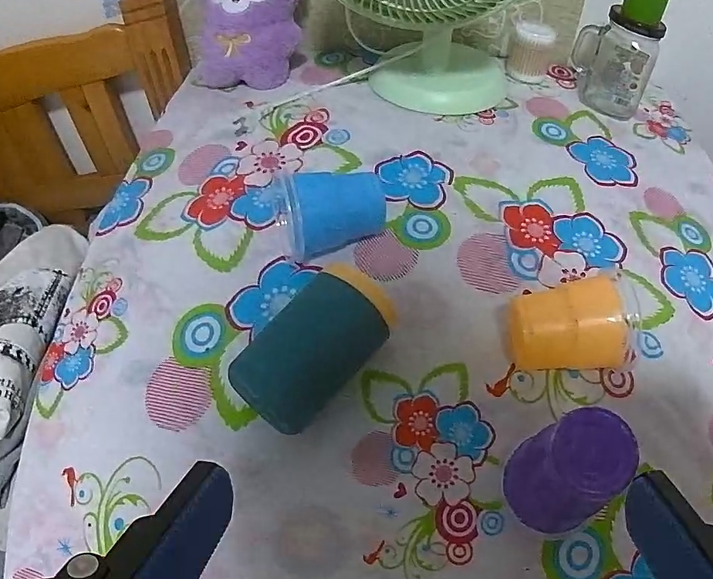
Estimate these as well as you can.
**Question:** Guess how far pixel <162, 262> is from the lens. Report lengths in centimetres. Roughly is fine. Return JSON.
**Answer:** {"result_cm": 41}

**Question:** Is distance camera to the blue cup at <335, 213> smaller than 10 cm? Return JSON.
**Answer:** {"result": false}

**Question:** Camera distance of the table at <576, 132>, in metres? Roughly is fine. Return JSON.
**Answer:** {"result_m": 0.50}

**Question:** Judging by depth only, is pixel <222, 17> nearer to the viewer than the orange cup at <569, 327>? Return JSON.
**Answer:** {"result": false}

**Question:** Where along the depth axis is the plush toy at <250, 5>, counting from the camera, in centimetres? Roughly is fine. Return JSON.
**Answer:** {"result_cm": 49}

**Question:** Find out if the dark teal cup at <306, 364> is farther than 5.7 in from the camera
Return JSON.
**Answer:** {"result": true}

